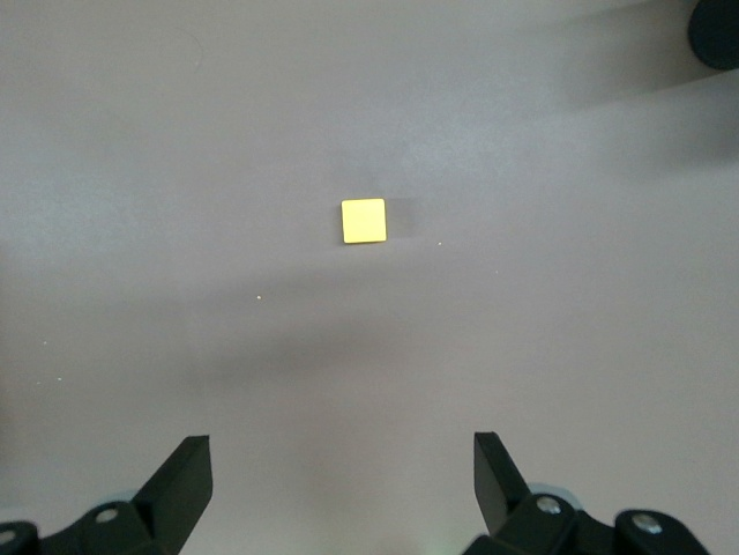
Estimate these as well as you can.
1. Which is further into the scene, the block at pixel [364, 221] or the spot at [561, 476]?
the spot at [561, 476]
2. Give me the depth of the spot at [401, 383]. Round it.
60 cm
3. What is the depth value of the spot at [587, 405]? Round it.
60 cm
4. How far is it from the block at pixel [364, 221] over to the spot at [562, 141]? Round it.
26 cm
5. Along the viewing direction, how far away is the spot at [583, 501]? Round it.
62 cm
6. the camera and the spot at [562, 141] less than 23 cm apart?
no
